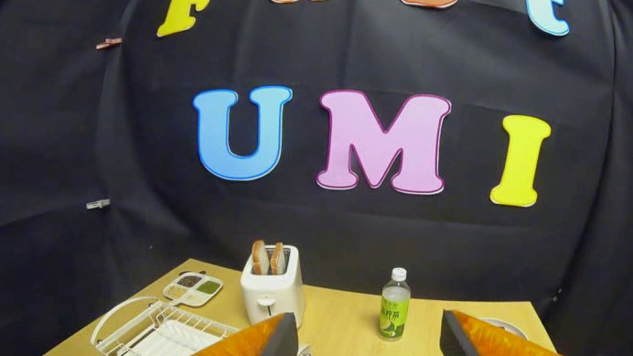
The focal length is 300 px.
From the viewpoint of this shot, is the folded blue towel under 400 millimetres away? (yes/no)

not in this picture

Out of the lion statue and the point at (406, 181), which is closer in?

not found

What's the z-distance of the point at (595, 30) from the camera?

509 millimetres

From this vantage point, how far off is the toaster?

576 millimetres

Find the rack. Give the pixel, then the depth in mm.

(159, 333), 546 millimetres

